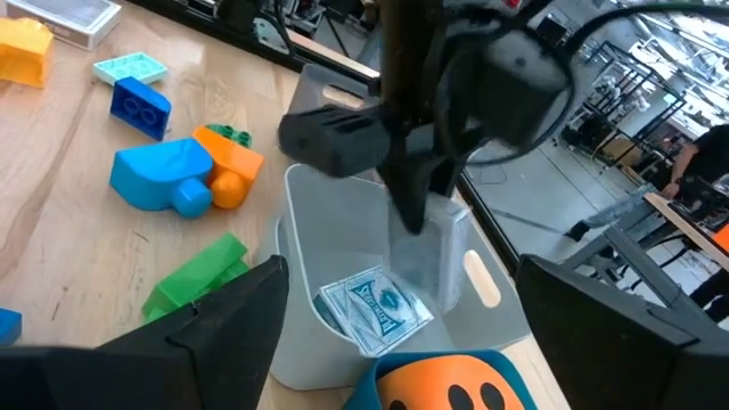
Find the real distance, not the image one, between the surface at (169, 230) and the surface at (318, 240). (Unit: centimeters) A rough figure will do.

Around 12 cm

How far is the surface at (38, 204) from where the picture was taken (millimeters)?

Around 231 mm

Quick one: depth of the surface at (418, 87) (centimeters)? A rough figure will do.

Around 20 cm

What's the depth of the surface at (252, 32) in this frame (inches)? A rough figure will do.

Around 22 in

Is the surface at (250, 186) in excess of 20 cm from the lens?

Yes

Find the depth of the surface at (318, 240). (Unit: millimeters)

Around 326 mm

